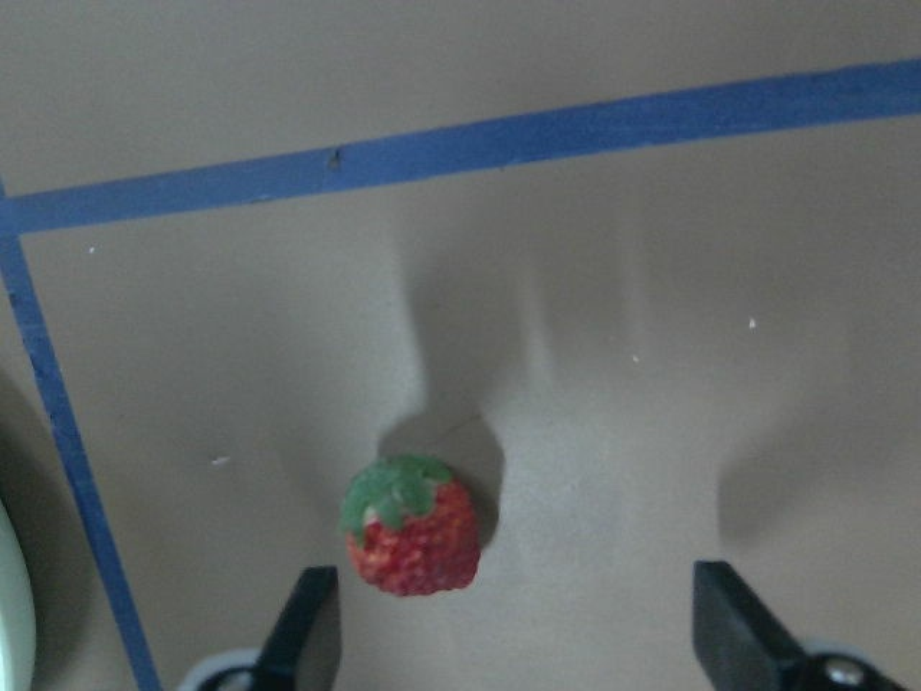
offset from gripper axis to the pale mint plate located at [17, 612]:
left: 14.1 centimeters, down: 2.2 centimeters
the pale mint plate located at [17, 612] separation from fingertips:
14.5 centimeters
